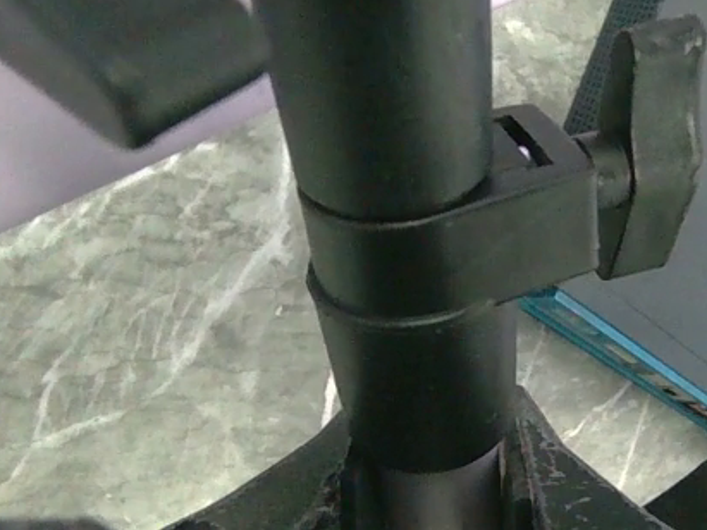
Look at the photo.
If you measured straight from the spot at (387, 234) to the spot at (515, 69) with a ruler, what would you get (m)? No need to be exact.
About 0.33 m.
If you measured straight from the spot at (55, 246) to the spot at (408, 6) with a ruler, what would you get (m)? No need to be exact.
About 0.24 m.
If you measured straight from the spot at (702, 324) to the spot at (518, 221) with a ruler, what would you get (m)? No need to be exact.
About 0.35 m.
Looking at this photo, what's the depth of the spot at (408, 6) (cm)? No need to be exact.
About 7 cm.
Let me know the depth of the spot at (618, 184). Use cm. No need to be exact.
About 9 cm.
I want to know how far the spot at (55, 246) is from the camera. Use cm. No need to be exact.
About 28 cm.
